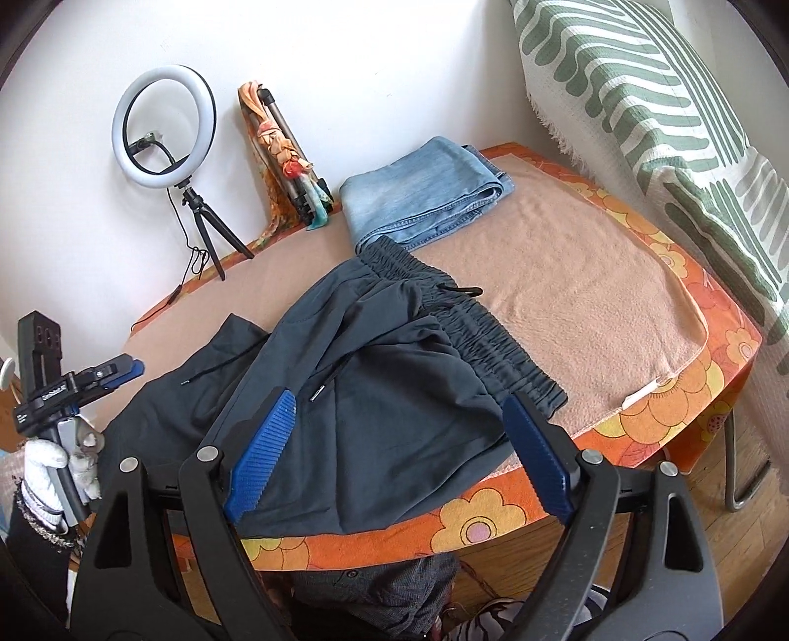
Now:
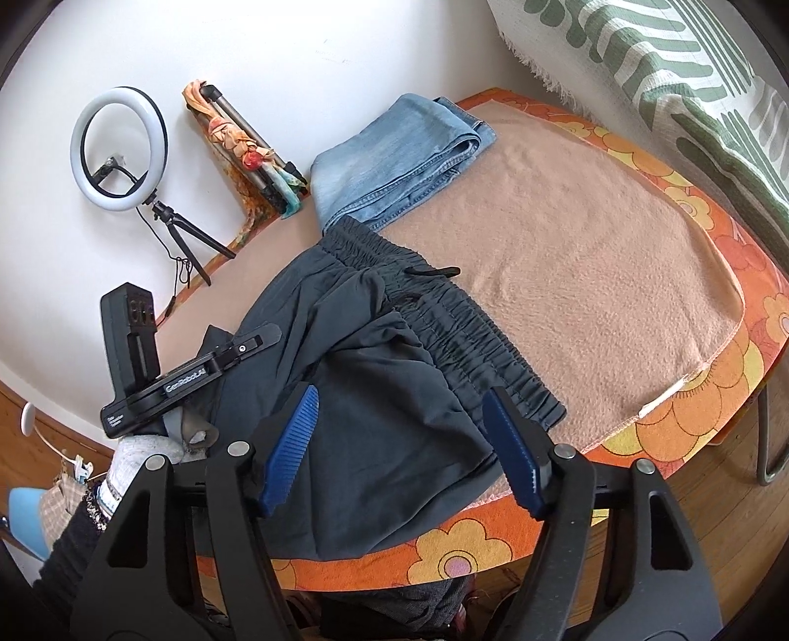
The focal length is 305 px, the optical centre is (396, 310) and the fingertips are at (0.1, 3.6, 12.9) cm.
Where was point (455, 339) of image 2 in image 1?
[480, 341]
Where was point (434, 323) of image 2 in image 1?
[463, 328]
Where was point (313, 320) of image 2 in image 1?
[356, 315]
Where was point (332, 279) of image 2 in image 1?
[367, 286]
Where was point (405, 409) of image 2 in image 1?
[436, 394]
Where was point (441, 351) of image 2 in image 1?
[467, 350]
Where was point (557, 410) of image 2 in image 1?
[561, 396]
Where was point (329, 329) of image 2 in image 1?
[372, 324]
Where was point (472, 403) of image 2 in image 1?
[495, 388]
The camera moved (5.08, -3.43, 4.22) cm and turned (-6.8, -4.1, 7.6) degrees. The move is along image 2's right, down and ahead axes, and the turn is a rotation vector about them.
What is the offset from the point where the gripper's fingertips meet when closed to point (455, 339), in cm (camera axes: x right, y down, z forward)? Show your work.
Same point in image 1: (480, 341)
Lens distortion: small
With the camera's turn undone = (480, 341) rotated by (6.8, 4.1, -7.6) degrees = (505, 292)
Parallax in x = 505 - 455 = 50 px
Pixels from centre = 505 - 396 = 109 px
Depth = (focal length * move right - pixels from centre * move ahead) / parallax = (305 * 5.08 - 109 * 4.22) / 50 = (1549.4 - 459.98) / 50 = 1089.42 / 50 = 21.8 cm
Right of the camera = (x - centre x) * depth / focal length = (455 - 396) * 21.8 / 305 = 4.2 cm
Down from the camera = (y - centre y) * depth / focal length = (339 - 310) * 21.8 / 305 = 2.1 cm
From the fingertips = (right, down, depth) - fingertips = (4.2, 2.1, 21.8) - (0.1, 3.6, 12.9) = (4.1, -1.5, 8.9) cm
Is that point where the fingertips would close? no
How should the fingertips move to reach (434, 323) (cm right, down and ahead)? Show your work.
Same point in image 1: (463, 328)
Lens distortion: small
With the camera's turn undone = (463, 328) rotated by (6.8, 4.1, -7.6) degrees = (486, 281)
Parallax in x = 486 - 434 = 52 px
Pixels from centre = 486 - 396 = 90 px
Depth = (focal length * move right - pixels from centre * move ahead) / parallax = (305 * 5.08 - 90 * 4.22) / 52 = (1549.4 - 379.8) / 52 = 1169.6 / 52 = 22.5 cm
Right of the camera = (x - centre x) * depth / focal length = (434 - 396) * 22.5 / 305 = 2.8 cm
Down from the camera = (y - centre y) * depth / focal length = (323 - 310) * 22.5 / 305 = 1.0 cm
From the fingertips = (right, down, depth) - fingertips = (2.8, 1.0, 22.5) - (0.1, 3.6, 12.9) = (2.7, -2.6, 9.6) cm
Is that point where the fingertips would close? no
